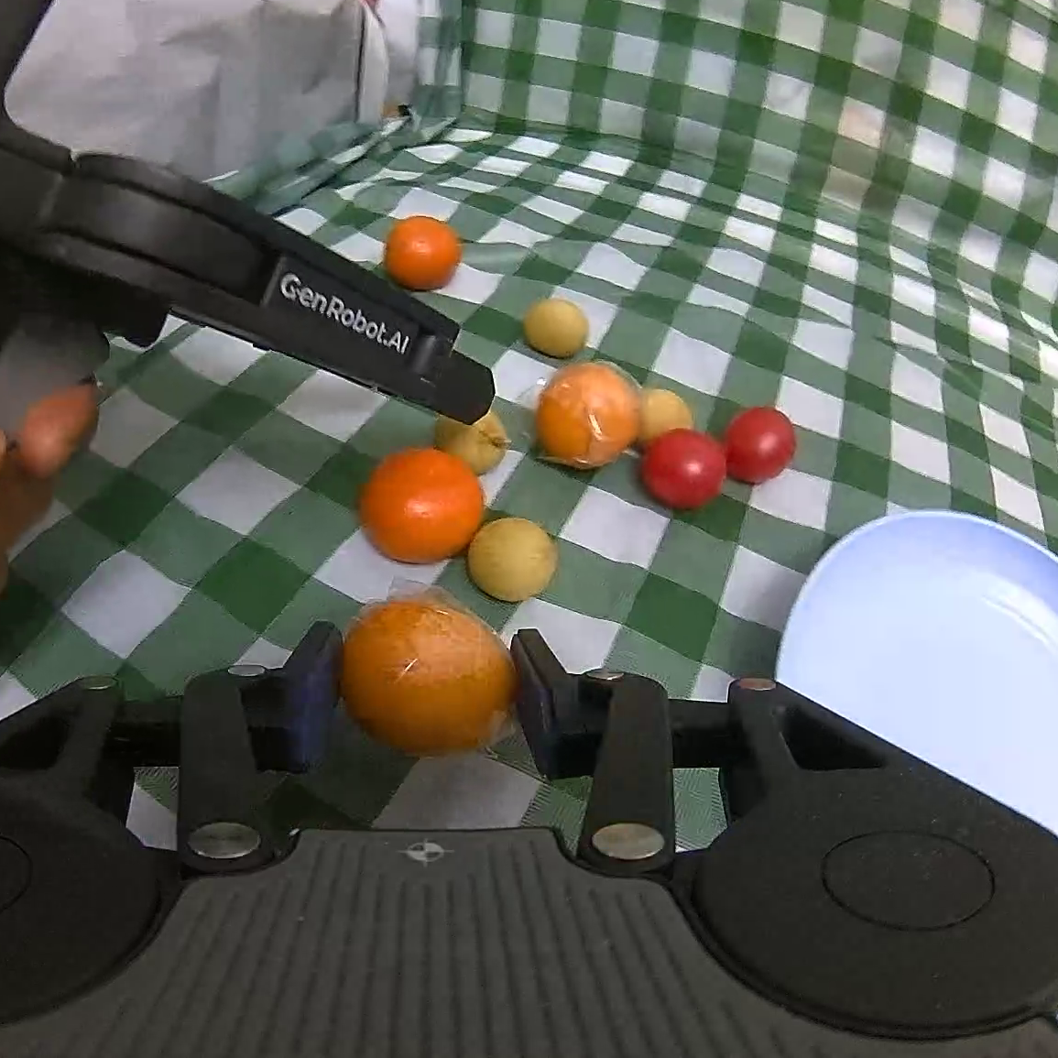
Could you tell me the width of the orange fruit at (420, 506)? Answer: To grasp the orange fruit at (420, 506), the gripper must open about 4.5 cm.
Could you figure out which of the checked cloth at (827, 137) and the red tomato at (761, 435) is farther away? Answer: Depth comparison of the checked cloth at (827, 137) and the red tomato at (761, 435): the farther is the checked cloth.
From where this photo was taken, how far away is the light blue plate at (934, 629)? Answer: The image puts the light blue plate at (934, 629) at a depth of 22.3 cm.
